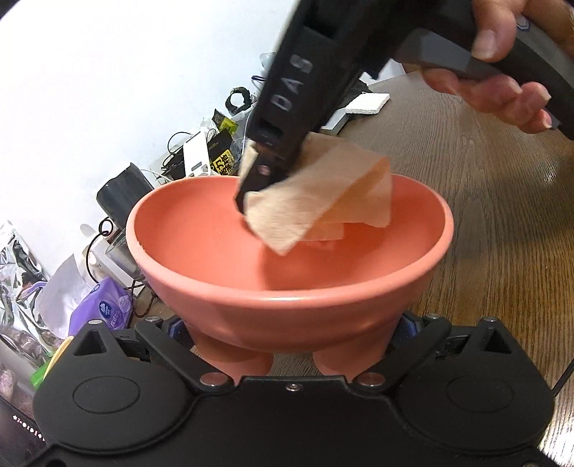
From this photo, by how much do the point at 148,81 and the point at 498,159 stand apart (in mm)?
801

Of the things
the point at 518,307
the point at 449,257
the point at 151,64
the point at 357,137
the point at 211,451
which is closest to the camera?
the point at 211,451

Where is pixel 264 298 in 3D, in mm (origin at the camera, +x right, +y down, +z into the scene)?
(-7, 13, 60)

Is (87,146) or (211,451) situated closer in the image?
(211,451)

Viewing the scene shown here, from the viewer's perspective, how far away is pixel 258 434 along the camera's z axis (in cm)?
4.4

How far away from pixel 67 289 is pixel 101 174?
0.999 feet

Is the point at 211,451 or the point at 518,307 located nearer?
the point at 211,451

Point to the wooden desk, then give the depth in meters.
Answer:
(502,223), 0.141 meters

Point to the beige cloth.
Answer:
[323,194]

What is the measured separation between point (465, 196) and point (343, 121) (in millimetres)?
370

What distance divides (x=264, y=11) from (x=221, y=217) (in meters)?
1.199

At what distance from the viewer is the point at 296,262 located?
6.35 inches

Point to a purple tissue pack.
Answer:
(104, 309)

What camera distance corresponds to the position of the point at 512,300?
105mm

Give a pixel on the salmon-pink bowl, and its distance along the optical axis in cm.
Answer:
(230, 273), 14.7 cm

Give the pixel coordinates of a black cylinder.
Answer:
(122, 190)

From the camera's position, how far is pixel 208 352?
0.313ft

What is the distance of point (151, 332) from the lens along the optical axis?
78 mm

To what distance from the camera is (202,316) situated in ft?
0.223

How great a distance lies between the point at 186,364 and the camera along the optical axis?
0.064 m

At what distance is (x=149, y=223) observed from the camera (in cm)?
11.5

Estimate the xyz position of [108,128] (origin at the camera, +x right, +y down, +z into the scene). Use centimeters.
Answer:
(-46.9, -27.7, 50.9)
